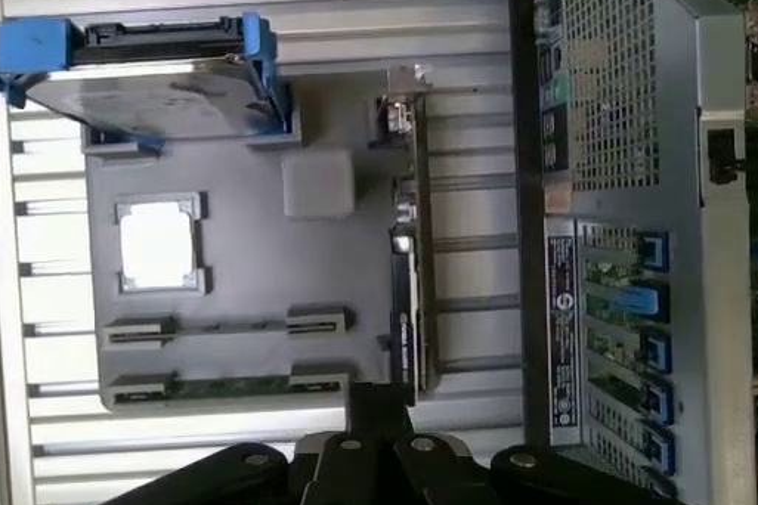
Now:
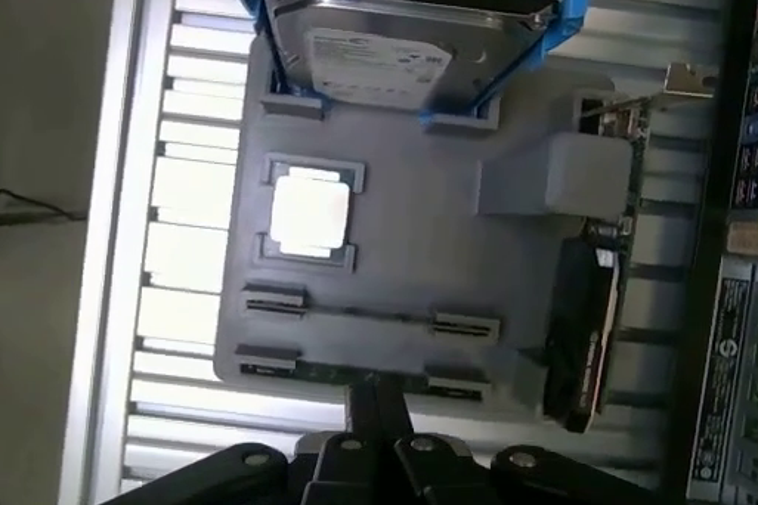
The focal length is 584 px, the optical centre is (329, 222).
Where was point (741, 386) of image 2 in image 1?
[581, 334]
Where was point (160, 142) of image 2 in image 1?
[18, 203]
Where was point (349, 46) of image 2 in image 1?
[111, 102]
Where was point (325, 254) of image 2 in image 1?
[178, 281]
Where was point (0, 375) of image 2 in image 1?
out of view
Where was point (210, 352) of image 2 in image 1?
[96, 387]
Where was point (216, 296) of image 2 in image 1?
[92, 335]
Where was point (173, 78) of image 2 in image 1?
[21, 142]
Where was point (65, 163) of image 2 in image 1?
hidden
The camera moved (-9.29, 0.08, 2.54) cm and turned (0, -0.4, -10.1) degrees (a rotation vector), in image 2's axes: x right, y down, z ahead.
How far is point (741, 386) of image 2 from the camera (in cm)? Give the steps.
In image 1: (581, 334)
Lens distortion: small
Corrected for the turn = (581, 334) rotated by (0, 0.4, 10.1) degrees = (562, 377)
Parallax in x = 562 - 741 = -179 px
Pixels from centre = 562 - 329 = 233 px
Depth = (focal length * move right - pixels from centre * move ahead) / parallax = (584 * (-9.29) - 233 * 2.54) / (-179) = (-5425.36 - 591.82) / (-179) = -6017.18 / (-179) = 33.6 cm
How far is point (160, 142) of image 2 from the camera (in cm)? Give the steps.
In image 1: (18, 203)
Lens distortion: small
Corrected for the turn = (18, 203) rotated by (0, 0.4, 10.1) degrees = (31, 149)
Parallax in x = 31 - 160 = -129 px
Pixels from centre = 31 - 329 = -298 px
Depth = (focal length * move right - pixels from centre * move ahead) / parallax = (584 * (-9.29) - (-298) * 2.54) / (-129) = (-5425.36 - (-756.92)) / (-129) = -4668.44 / (-129) = 36.2 cm
